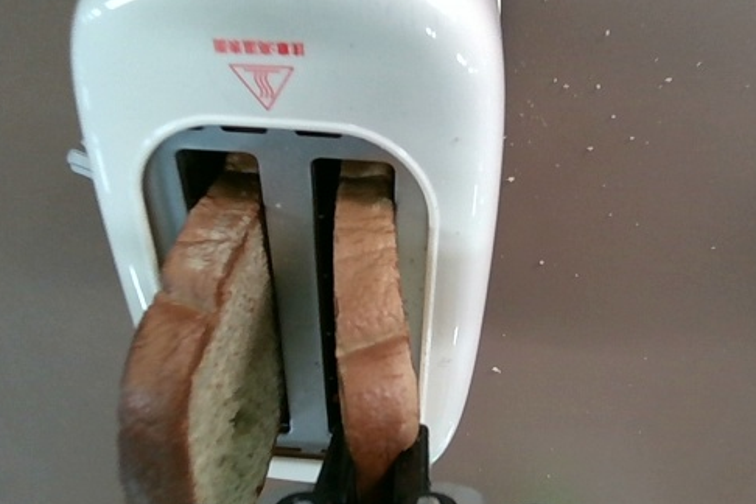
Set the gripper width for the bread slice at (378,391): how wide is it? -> approx. 0.7 inches
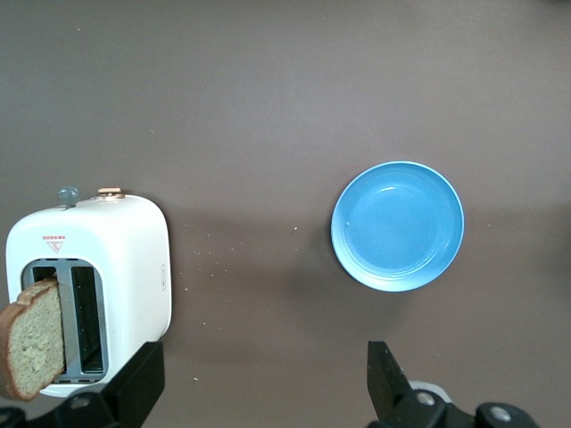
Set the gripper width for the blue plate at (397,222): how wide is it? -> approx. 7.7 inches
